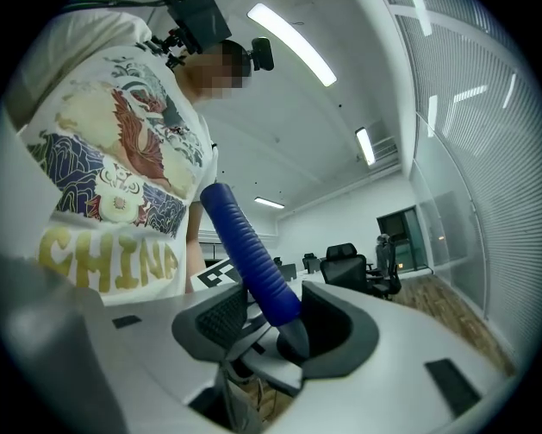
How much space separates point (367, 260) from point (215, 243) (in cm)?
524.9

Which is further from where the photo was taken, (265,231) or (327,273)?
(265,231)

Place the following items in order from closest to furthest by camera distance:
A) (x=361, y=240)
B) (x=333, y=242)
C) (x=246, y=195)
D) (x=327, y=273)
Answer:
(x=327, y=273), (x=361, y=240), (x=333, y=242), (x=246, y=195)

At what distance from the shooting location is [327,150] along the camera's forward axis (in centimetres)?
331.1

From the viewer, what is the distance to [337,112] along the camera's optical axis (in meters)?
2.25

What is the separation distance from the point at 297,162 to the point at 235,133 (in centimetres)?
198.4

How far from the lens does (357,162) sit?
368.7 centimetres

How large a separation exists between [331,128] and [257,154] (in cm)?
202.5

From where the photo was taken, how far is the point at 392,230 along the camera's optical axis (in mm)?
3125

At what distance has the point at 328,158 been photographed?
11.807 feet

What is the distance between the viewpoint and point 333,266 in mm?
1488

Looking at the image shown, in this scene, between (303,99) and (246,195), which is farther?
(246,195)

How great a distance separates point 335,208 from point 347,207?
444 millimetres

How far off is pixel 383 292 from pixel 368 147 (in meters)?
2.73

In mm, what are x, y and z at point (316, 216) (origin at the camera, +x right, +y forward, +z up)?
(1814, 4986, 35)

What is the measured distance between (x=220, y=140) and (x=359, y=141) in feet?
10.25

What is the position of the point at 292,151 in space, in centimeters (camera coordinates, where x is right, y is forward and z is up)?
(59.4, 335.1, 181.8)

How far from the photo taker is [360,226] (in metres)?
3.77

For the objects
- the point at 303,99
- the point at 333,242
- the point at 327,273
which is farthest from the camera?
the point at 333,242

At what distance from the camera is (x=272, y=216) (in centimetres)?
638.1

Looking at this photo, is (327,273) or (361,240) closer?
(327,273)

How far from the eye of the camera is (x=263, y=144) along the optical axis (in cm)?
307.0

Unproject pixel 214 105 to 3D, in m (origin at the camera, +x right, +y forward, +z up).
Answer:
(-1.122, 1.976, 2.188)
